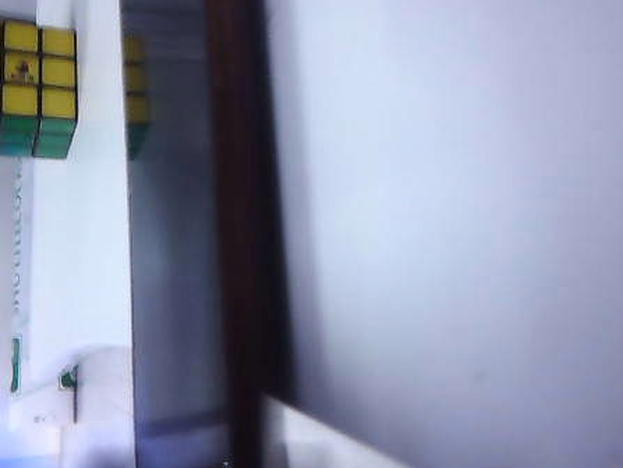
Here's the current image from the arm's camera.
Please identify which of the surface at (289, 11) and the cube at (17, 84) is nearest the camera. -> the surface at (289, 11)
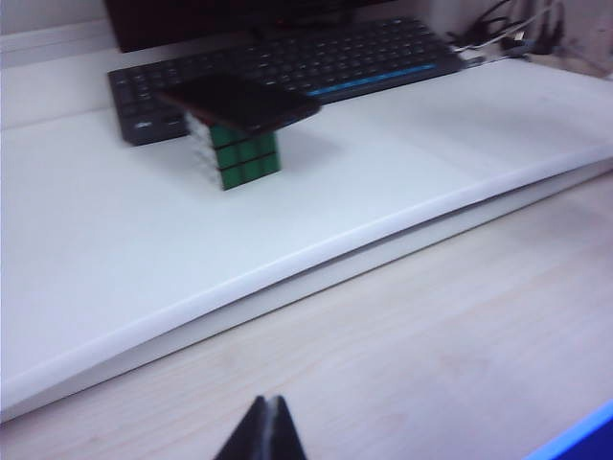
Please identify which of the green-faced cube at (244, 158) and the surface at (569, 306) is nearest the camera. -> the surface at (569, 306)
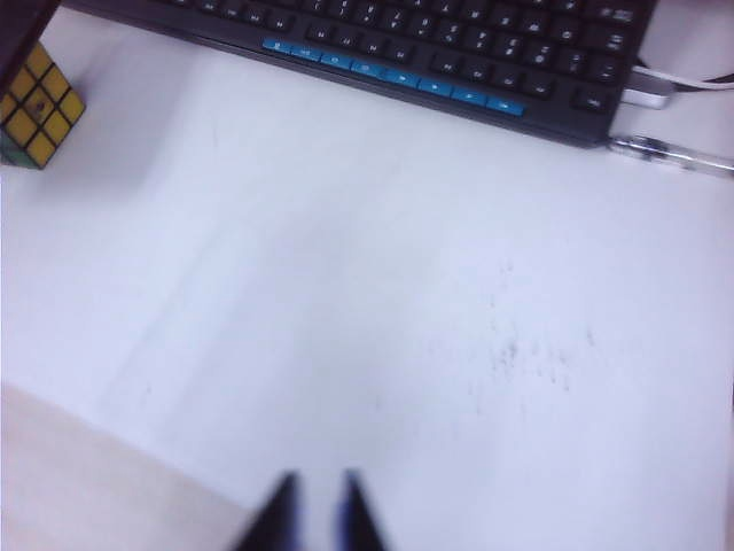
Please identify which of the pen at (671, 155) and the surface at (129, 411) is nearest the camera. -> the surface at (129, 411)
